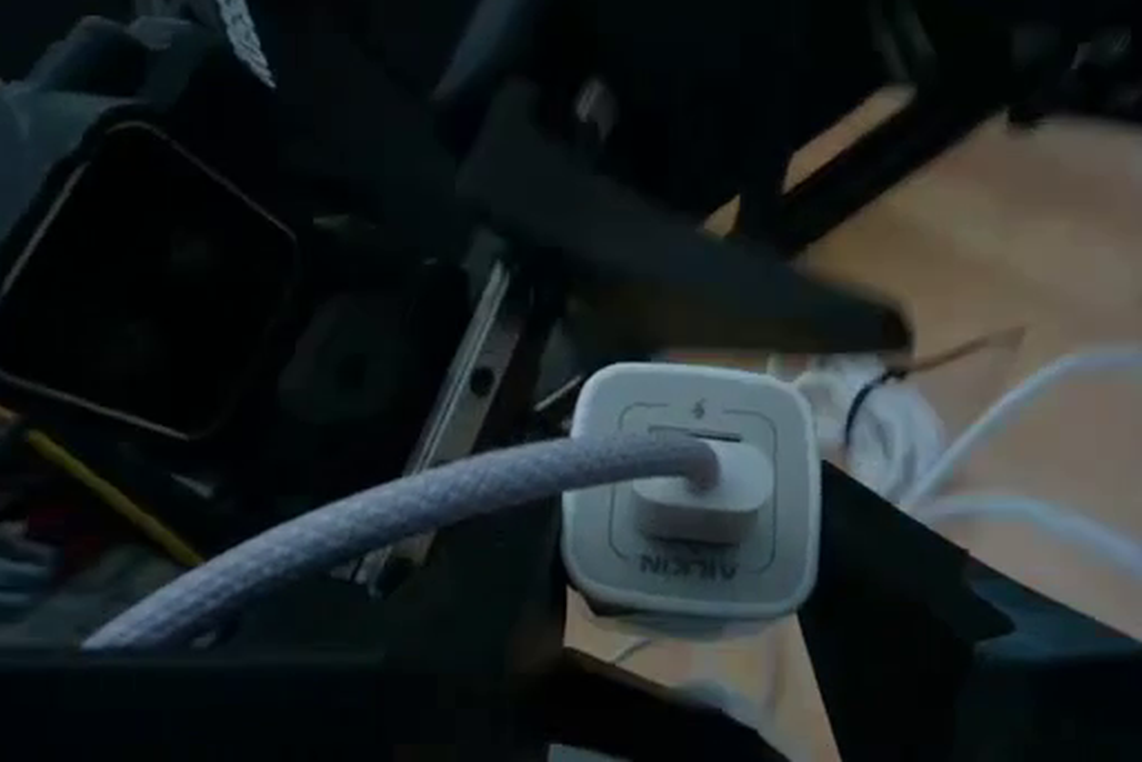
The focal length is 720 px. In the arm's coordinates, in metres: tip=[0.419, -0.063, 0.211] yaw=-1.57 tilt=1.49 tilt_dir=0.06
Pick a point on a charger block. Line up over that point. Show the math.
Charger block: pixel (692, 592)
Spot straight below the gripper: below the picture
Offset right in the picture ≈ 0.004 m
Offset up in the picture ≈ -0.028 m, after correcting for the viewing angle (in raw pixels, the point is above the landing spot)
Picture right, in the arm's axes = (cos(yaw), sin(yaw)) = (cos(-1.57), sin(-1.57)) = (0.001, -1.000)
Picture up, in the arm's axes = (-sin(yaw), cos(yaw)) = (1.000, 0.001)
Move = offset right × picture right + offset up × picture up = 0.004 × (0.001, -1.000) + (-0.028) × (1.000, 0.001) = (-0.028, -0.004) m
Goal = tip + move = (0.419, -0.063) + (-0.028, -0.004) = (0.391, -0.067) m
Distance to move = √((-0.028)² + (-0.004)²) = 0.028 m
Already lined up (within 0.02 m)? 0.028 ≥ 0.02, so no
